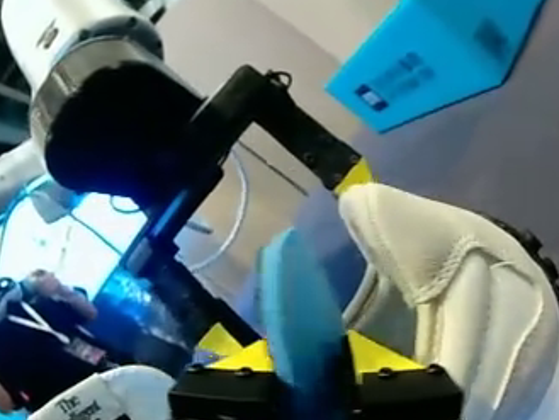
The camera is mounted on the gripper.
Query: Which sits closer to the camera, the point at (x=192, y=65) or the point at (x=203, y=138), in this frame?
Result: the point at (x=203, y=138)
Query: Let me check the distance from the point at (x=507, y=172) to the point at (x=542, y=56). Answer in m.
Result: around 0.162 m
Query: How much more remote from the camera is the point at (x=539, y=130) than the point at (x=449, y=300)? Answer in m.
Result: around 0.135 m
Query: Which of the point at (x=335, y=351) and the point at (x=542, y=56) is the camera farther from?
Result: the point at (x=542, y=56)
